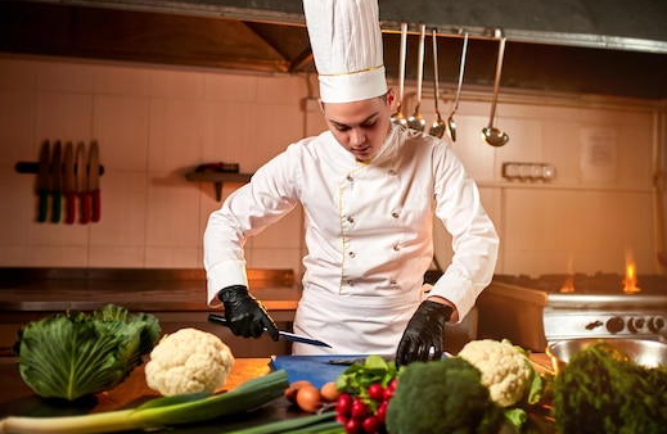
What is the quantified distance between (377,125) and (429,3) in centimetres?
103

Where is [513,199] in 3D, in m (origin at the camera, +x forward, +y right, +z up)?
(4.35, 1.06, 0.10)

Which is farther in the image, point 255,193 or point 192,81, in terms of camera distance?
point 192,81

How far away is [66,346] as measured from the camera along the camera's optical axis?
1496mm

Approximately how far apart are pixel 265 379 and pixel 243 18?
5.50 ft

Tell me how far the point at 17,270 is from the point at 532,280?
2.65m

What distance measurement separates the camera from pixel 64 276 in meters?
3.83

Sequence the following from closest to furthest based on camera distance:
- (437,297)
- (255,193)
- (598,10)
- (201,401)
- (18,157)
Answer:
(201,401)
(437,297)
(255,193)
(598,10)
(18,157)

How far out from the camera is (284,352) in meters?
3.46

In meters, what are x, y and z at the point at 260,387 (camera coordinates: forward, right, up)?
(1.46, -0.14, -0.33)

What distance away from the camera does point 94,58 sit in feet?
12.4

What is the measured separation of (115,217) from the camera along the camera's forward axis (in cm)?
390

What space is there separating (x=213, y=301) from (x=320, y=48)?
2.69 feet

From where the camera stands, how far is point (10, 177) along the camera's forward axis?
379cm

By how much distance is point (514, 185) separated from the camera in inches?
171

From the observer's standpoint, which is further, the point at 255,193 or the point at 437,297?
the point at 255,193

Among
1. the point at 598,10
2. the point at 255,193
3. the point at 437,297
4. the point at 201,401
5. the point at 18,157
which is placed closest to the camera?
the point at 201,401

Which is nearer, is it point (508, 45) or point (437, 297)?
point (437, 297)

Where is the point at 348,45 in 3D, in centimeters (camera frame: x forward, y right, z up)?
(218, 5, 51)

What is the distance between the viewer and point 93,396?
158 centimetres

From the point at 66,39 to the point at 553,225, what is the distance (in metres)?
2.88

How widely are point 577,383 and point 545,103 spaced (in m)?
3.33

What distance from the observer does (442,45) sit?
3573 millimetres
